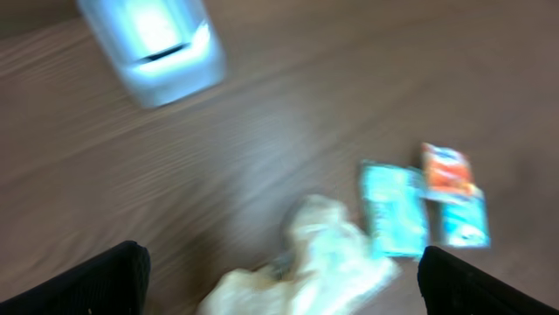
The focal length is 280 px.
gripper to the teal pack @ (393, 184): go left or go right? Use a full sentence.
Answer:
With respect to the fingers, the teal pack @ (393, 184) is located on the right.
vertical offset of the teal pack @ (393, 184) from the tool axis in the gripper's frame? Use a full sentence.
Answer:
The TCP, moving up or down in the gripper frame to center on the teal pack @ (393, 184), needs to go 11.4 cm down.
